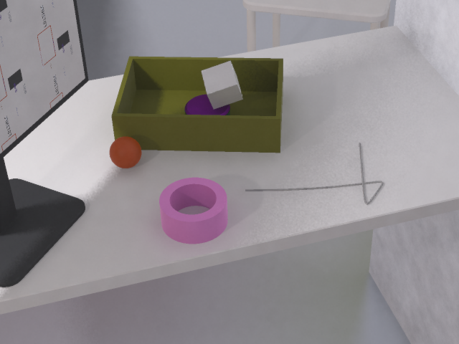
Q: How far apart, point to point, are the box at column 221, row 84 and the ball at column 125, row 152?
A: 0.22 m
Q: How far is the point at column 59, row 228 to the point at column 119, row 140?
A: 0.20 m
Q: I'd like the distance from the camera to the ball at column 125, row 152.
A: 1.55 m
Q: So how far is the point at column 25, row 302 from the point at column 71, row 227?
A: 0.16 m
Q: Would you say the point at column 119, row 140 or the point at column 88, row 63 is farther from the camera?
A: the point at column 88, row 63
